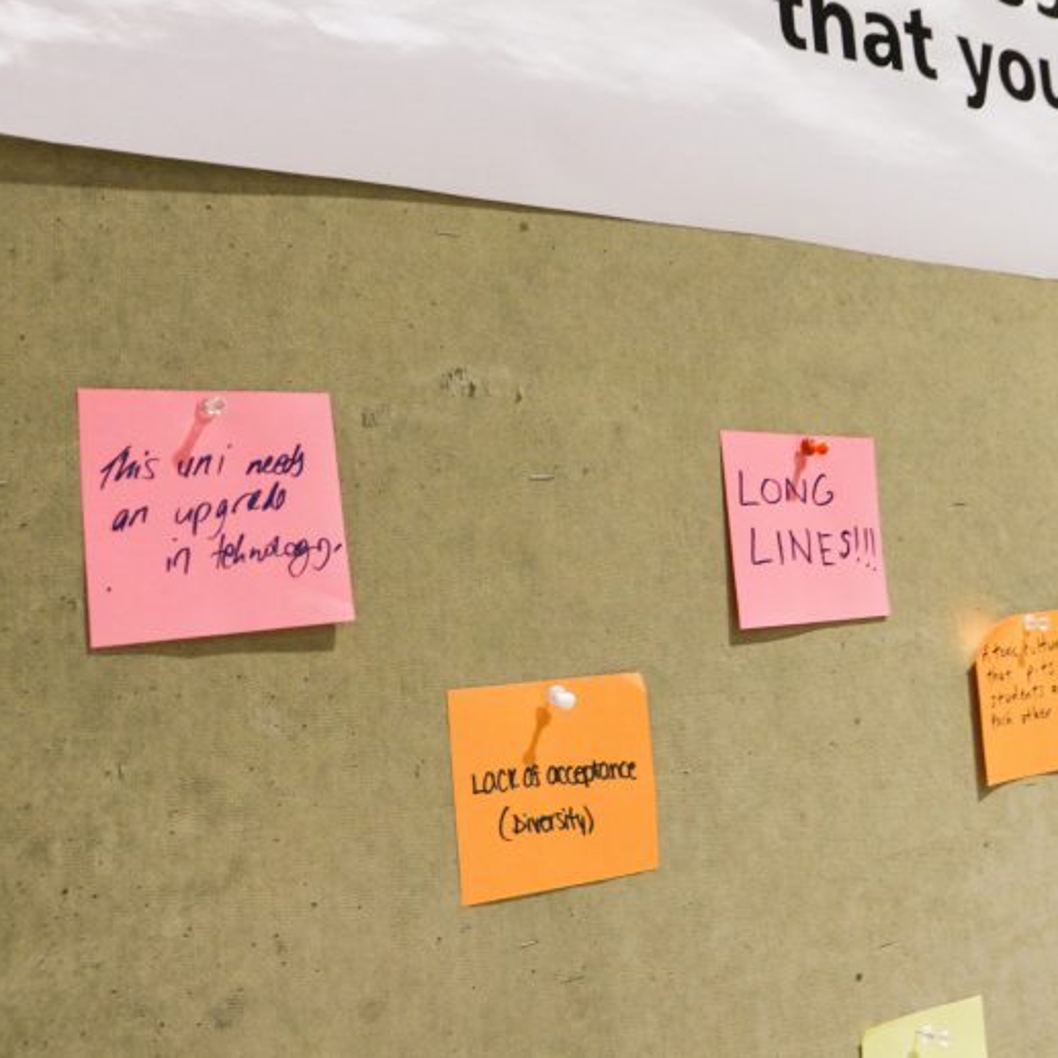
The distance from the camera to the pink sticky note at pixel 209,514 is 50.5 centimeters.
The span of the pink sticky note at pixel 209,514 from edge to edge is 7.7 centimeters.
